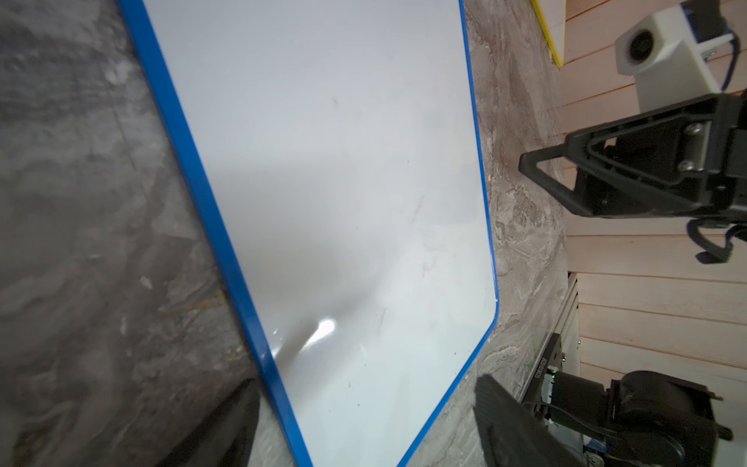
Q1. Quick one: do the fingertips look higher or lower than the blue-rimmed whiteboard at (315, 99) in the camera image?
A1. Lower.

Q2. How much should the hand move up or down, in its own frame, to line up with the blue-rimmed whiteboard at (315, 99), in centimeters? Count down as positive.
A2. -8.7

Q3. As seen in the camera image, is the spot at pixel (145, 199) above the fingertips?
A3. Yes.

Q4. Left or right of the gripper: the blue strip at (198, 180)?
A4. left

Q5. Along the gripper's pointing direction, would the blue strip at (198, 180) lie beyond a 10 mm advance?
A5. Yes.

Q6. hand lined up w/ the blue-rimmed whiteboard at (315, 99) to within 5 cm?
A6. No.

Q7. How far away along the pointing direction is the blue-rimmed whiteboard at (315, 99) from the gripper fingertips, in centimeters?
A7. 6.3

